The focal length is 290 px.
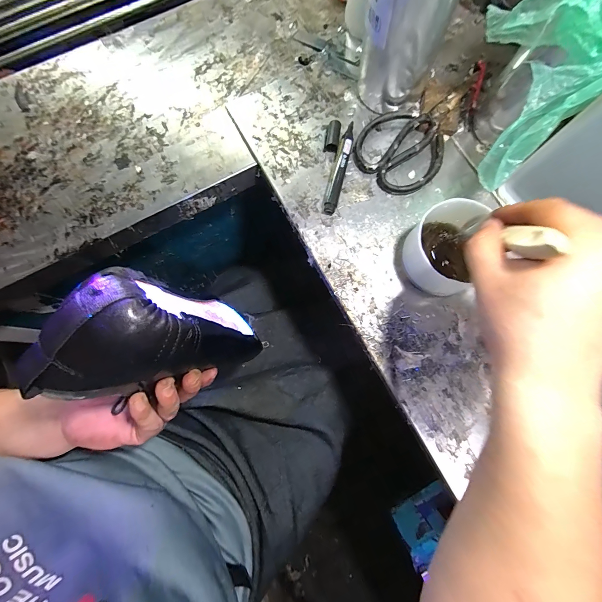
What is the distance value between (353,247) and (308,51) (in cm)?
30.1

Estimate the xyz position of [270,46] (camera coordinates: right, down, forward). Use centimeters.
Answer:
(-4.4, -36.9, 42.3)

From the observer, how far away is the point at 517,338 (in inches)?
6.56

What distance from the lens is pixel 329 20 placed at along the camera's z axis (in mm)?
428

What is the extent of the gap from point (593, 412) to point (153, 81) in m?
0.588

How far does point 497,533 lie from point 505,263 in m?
0.154

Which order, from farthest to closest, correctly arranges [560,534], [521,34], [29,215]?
[29,215]
[521,34]
[560,534]

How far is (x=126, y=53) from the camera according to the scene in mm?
429

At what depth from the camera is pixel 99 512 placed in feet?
0.846

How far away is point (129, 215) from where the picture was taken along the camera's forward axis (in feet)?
1.229

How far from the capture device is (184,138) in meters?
0.394

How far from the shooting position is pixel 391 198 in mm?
366

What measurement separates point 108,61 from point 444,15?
1.480 ft

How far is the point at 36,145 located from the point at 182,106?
203mm

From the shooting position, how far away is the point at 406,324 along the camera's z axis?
1.115ft

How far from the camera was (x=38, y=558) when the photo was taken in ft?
0.681

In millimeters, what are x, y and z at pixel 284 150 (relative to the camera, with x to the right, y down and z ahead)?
(-21, -197, 381)

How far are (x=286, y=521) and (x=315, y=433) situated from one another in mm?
121

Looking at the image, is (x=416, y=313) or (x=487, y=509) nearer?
(x=487, y=509)

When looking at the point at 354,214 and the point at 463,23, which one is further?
the point at 463,23

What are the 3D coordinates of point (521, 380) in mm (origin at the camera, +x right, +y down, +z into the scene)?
(123, 44, 163)

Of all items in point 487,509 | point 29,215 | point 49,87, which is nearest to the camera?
point 487,509
